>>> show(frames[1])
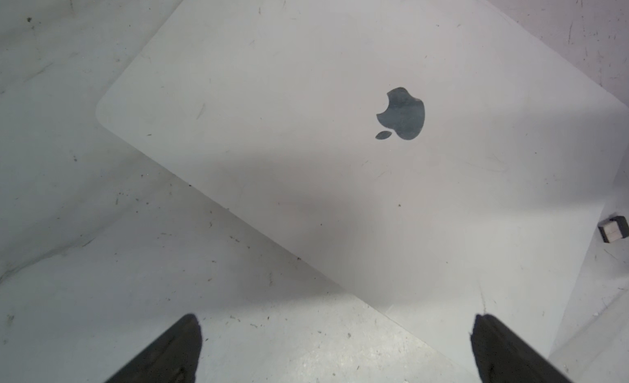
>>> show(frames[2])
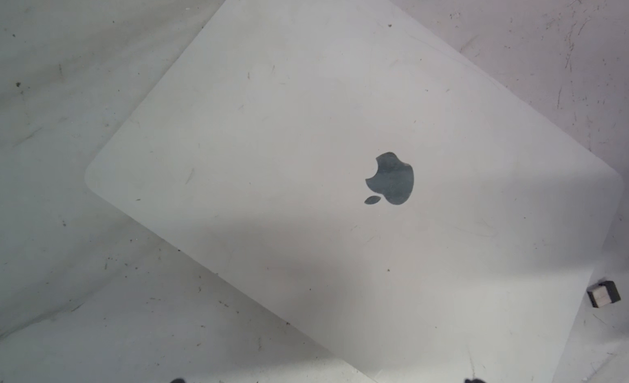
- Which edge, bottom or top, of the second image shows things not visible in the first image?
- top
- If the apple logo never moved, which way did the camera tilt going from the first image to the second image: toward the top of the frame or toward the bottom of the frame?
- toward the top of the frame
